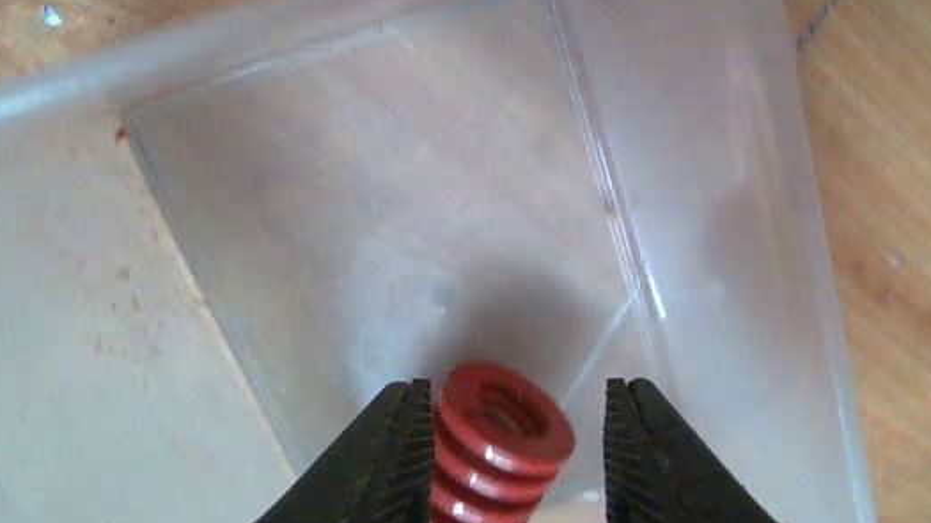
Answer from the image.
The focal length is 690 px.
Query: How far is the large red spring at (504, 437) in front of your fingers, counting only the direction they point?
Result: 2.5 centimeters.
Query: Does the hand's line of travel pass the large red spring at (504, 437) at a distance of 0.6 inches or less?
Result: No.
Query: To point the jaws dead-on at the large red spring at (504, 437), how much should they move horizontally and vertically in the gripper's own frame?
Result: Left by 0.2 centimeters / down by 3.1 centimeters.
